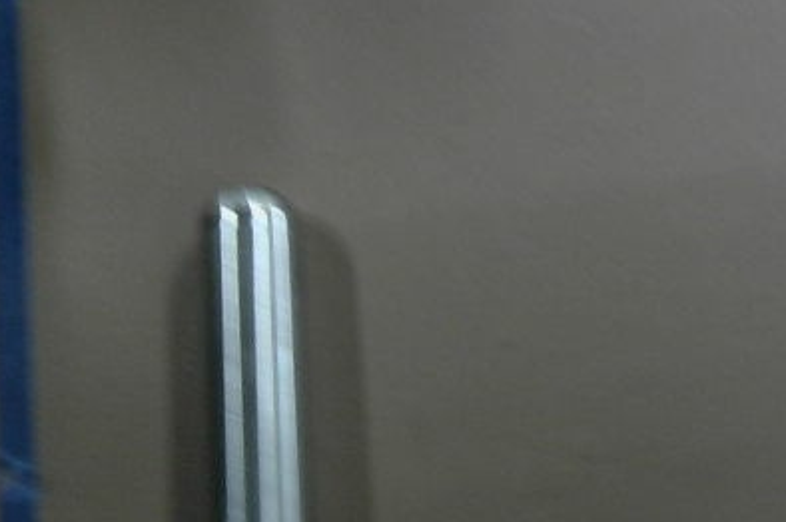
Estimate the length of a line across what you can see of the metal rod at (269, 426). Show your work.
Actual span: about 1.8 cm
Endpoints: (222, 428), (297, 425)
Span in pixels = sqrt((297 - 222)^2 + (428 - 425)^2) = 75 px
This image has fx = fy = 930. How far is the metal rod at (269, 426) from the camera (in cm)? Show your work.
Depth = focal length * actual span / span in pixels = 930 * 1.8 / 75 = 22.3 cm
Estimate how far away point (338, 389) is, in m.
0.237
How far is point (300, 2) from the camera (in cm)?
25.6
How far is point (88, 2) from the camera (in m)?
0.252
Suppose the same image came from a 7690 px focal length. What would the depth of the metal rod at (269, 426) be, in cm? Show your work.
Depth = focal length * actual span / span in pixels = 7690 * 1.8 / 75 = 184.6 cm
